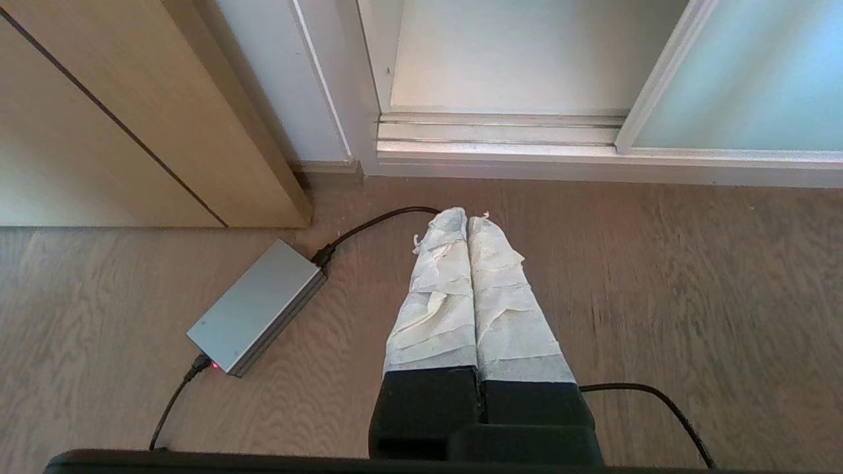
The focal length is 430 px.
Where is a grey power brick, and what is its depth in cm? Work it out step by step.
Position in the image: (257, 305)
Endpoints: (210, 359), (304, 256)
Size in the image = sqrt((304 - 210)^2 + (359 - 256)^2) = 139 px
True size ≈ 21.1 cm
Distance = focal length * true size / size in the image = 430 * 21.1 / 139 = 65.3 cm
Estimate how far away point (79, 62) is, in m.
0.436
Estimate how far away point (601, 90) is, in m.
0.826
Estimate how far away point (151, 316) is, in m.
0.751
